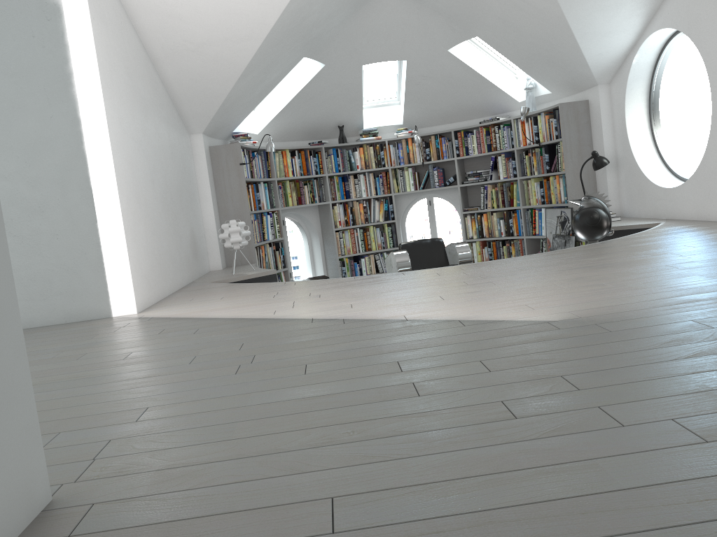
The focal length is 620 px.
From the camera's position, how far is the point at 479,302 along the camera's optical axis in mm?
3003

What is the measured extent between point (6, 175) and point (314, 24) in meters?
3.28

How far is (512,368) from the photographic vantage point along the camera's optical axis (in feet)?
6.19

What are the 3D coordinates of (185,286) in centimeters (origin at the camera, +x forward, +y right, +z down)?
(548, -152, 32)

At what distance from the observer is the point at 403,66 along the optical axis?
8.15 metres

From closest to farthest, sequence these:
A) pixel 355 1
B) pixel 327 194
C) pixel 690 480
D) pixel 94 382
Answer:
1. pixel 690 480
2. pixel 94 382
3. pixel 355 1
4. pixel 327 194

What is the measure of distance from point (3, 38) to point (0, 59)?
134 mm

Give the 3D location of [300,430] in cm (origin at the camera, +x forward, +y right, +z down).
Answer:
(159, -15, 46)

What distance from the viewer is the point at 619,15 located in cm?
569

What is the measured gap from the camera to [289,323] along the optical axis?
3.09m

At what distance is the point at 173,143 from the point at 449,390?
4.71 meters

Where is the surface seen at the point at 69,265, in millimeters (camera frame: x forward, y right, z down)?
(4086, -1901, 102)

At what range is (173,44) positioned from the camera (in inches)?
206

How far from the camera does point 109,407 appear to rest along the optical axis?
2.01m

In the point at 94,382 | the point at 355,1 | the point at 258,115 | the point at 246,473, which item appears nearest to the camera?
the point at 246,473

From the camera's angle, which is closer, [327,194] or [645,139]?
[645,139]

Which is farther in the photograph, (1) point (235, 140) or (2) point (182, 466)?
(1) point (235, 140)

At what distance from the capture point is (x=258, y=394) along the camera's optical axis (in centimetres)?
195

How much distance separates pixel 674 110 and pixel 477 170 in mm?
24849

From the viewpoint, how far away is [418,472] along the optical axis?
1.27 meters

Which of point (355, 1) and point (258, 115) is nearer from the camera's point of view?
point (355, 1)

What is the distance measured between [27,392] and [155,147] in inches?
161

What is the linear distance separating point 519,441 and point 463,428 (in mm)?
153
